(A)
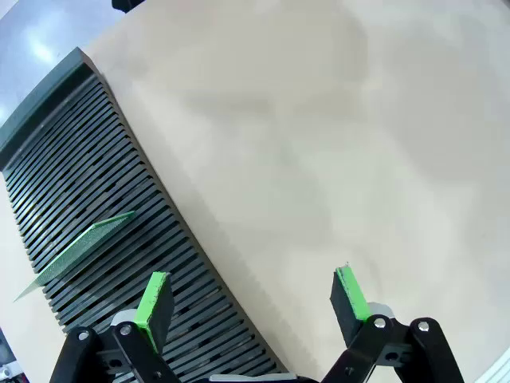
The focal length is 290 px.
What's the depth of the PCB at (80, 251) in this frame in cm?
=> approximately 23 centimeters
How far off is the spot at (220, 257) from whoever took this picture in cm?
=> approximately 25 centimeters
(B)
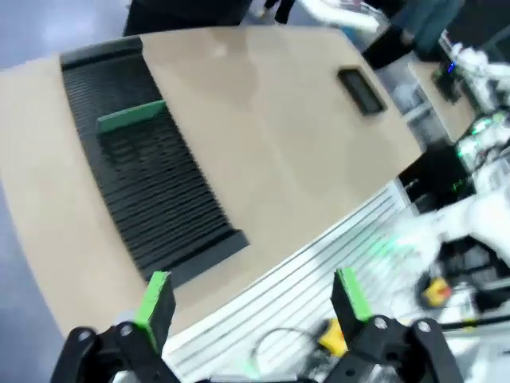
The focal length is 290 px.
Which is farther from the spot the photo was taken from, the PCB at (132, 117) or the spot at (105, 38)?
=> the spot at (105, 38)
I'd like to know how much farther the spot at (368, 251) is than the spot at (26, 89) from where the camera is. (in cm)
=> approximately 46 centimeters
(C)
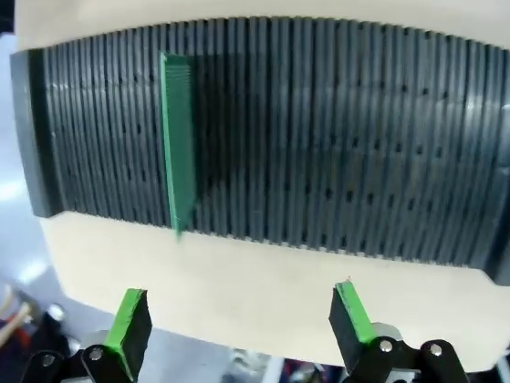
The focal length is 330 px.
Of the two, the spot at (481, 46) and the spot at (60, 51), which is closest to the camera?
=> the spot at (481, 46)
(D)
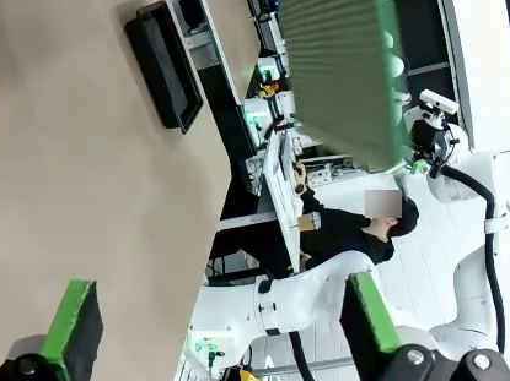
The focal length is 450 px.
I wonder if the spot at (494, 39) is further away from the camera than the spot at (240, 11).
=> yes
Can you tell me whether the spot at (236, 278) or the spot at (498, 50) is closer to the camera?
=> the spot at (236, 278)
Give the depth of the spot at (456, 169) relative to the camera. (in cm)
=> approximately 83 centimeters
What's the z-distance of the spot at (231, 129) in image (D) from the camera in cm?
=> approximately 197 centimeters
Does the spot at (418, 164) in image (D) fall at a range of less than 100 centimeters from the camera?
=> yes
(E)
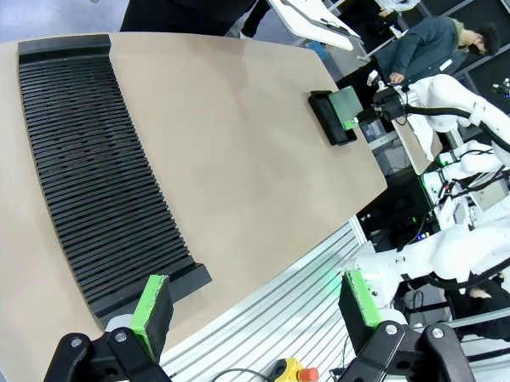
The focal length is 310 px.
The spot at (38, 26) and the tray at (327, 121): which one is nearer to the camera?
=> the tray at (327, 121)
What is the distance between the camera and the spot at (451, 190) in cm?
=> approximately 198 centimeters
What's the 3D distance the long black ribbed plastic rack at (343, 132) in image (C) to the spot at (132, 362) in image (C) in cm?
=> approximately 20 centimeters
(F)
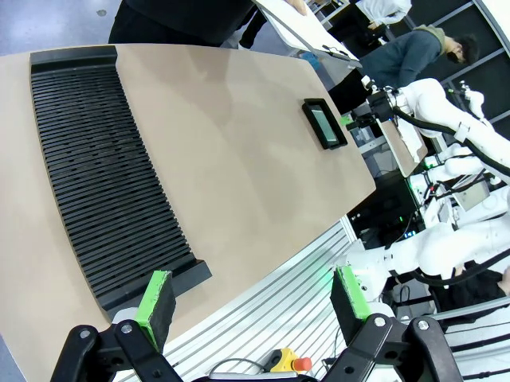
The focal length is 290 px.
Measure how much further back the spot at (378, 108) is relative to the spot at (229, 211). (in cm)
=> approximately 22 centimeters
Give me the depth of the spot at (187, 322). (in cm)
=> approximately 44 centimeters
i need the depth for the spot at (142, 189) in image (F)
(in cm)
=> approximately 45 centimeters
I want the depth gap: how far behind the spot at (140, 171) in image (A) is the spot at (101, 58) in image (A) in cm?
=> approximately 5 centimeters
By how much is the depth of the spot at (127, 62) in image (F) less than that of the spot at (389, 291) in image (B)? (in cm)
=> 33 centimeters
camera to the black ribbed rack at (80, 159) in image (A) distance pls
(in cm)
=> approximately 25 centimeters
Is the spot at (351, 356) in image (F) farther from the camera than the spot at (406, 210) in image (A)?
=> no
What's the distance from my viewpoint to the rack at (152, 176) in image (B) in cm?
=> approximately 47 centimeters
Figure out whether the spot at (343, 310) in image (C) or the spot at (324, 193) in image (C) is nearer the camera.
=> the spot at (343, 310) in image (C)
